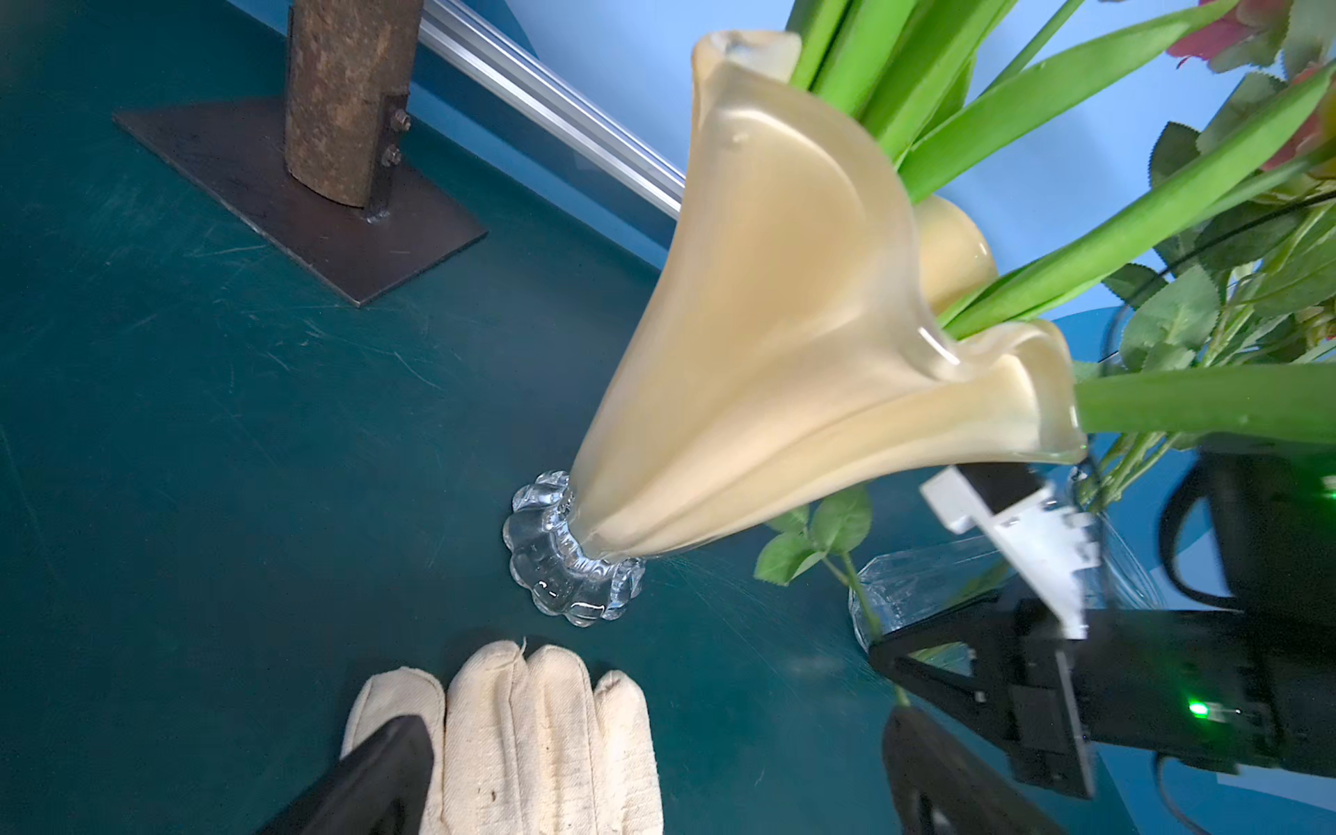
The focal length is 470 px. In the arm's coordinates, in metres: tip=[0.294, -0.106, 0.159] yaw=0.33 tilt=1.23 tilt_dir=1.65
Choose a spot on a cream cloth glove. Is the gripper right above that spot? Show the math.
Cream cloth glove: pixel (545, 752)
Spot straight below the gripper: (463, 777)
Offset right in the picture ~ 0.033 m
Offset up in the picture ~ 0.011 m
Picture right, in the arm's axes = (cos(yaw), sin(yaw)) = (cos(0.33), sin(0.33)) = (0.946, 0.324)
Picture up, in the arm's axes = (-sin(yaw), cos(yaw)) = (-0.324, 0.946)
Move = offset right * picture right + offset up * picture up = 0.033 * (0.946, 0.324) + 0.011 * (-0.324, 0.946) = (0.028, 0.021) m
New position = tip + move = (0.294, -0.106) + (0.028, 0.021) = (0.322, -0.085) m
Distance to move = sqrt(0.028**2 + 0.021**2) = 0.035 m
Lined up (within 0.02 m)? 0.035 >= 0.02, so no
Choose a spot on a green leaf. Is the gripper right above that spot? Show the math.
Green leaf: pixel (1069, 76)
Spot straight below the gripper: (463, 777)
Offset right in the picture ~ 0.070 m
Offset up in the picture ~ 0.152 m
Picture right, in the arm's axes = (cos(yaw), sin(yaw)) = (cos(0.33), sin(0.33)) = (0.946, 0.324)
Picture up, in the arm's axes = (-sin(yaw), cos(yaw)) = (-0.324, 0.946)
Move = offset right * picture right + offset up * picture up = 0.070 * (0.946, 0.324) + 0.152 * (-0.324, 0.946) = (0.017, 0.166) m
New position = tip + move = (0.294, -0.106) + (0.017, 0.166) = (0.311, 0.060) m
Distance to move = sqrt(0.017**2 + 0.166**2) = 0.167 m
Lined up (within 0.02 m)? 0.167 >= 0.02, so no
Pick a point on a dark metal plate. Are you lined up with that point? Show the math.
Dark metal plate: pixel (220, 143)
Spot straight below the gripper: (463, 777)
Offset right in the picture ~ -0.204 m
Offset up in the picture ~ 0.271 m
Picture right, in the arm's axes = (cos(yaw), sin(yaw)) = (cos(0.33), sin(0.33)) = (0.946, 0.324)
Picture up, in the arm's axes = (-sin(yaw), cos(yaw)) = (-0.324, 0.946)
Move = offset right * picture right + offset up * picture up = -0.204 * (0.946, 0.324) + 0.271 * (-0.324, 0.946) = (-0.281, 0.190) m
New position = tip + move = (0.294, -0.106) + (-0.281, 0.190) = (0.013, 0.084) m
Distance to move = sqrt((-0.281)**2 + 0.190**2) = 0.339 m
Lined up (within 0.02 m)? 0.339 >= 0.02, so no
